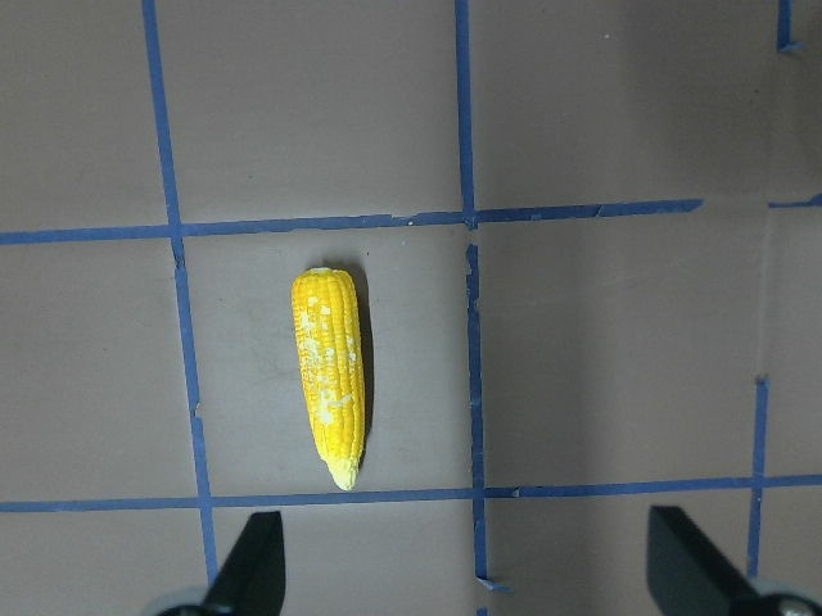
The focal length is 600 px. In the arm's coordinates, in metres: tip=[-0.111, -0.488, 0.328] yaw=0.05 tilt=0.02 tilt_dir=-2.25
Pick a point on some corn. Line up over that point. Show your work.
Corn: pixel (324, 298)
Going straight down, the gripper lands at: (437, 327)
Error right in the image: about -0.085 m
Error up in the image: about 0.031 m
Image right, in the arm's axes = (cos(yaw), sin(yaw)) = (cos(0.05), sin(0.05)) = (0.999, 0.050)
Image up, in the arm's axes = (-sin(yaw), cos(yaw)) = (-0.050, 0.999)
Move = error right * image right + error up * image up = -0.085 * (0.999, 0.050) + 0.031 * (-0.050, 0.999) = (-0.086, 0.027) m
New position = tip + move = (-0.111, -0.488) + (-0.086, 0.027) = (-0.197, -0.461) m
Length of the move = sqrt((-0.086)^2 + 0.027^2) = 0.090 m
Already lined up (within 0.02 m)? 0.090 >= 0.02, so no
